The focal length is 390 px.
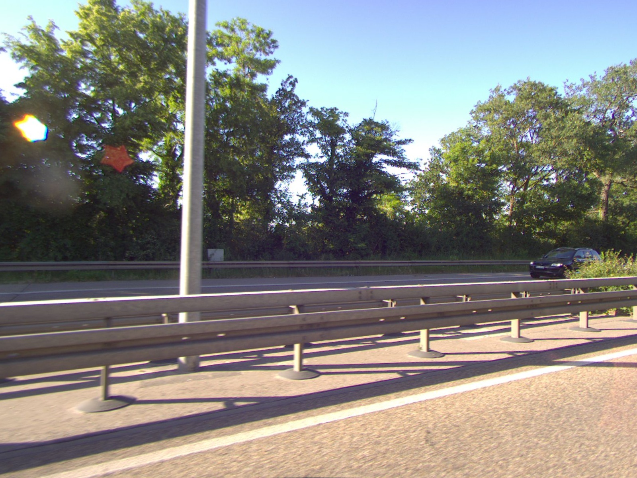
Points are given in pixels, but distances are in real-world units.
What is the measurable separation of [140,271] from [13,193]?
5868mm

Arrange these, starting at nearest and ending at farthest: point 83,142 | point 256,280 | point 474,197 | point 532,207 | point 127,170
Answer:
point 256,280 < point 127,170 < point 83,142 < point 474,197 < point 532,207

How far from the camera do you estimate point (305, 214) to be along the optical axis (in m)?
23.6

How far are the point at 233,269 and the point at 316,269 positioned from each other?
4369mm

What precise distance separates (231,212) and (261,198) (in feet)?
11.4

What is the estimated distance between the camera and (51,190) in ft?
56.0

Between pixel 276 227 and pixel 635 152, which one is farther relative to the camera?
pixel 635 152

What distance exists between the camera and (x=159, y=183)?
22.9 meters

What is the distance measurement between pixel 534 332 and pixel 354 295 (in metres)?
3.82

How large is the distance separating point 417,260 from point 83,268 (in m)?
17.4

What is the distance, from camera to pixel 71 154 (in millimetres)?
16192

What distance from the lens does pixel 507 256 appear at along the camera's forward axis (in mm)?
27522

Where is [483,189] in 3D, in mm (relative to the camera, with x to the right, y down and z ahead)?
(15110, -4305, 35921)

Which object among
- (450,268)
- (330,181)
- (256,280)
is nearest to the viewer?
(256,280)

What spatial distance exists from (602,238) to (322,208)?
29.4m

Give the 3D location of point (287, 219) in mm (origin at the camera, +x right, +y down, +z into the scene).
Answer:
(-1815, -1106, 22725)

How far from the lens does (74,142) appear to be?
64.2 ft

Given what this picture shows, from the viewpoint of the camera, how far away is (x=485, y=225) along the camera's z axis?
102 feet

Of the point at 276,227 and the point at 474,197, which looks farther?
the point at 474,197

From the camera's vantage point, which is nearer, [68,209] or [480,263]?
[68,209]

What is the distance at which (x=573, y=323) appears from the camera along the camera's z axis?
24.5 ft

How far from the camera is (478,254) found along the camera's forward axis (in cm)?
2978

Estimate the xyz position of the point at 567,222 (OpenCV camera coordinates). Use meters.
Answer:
(25.92, -1.61, 41.10)
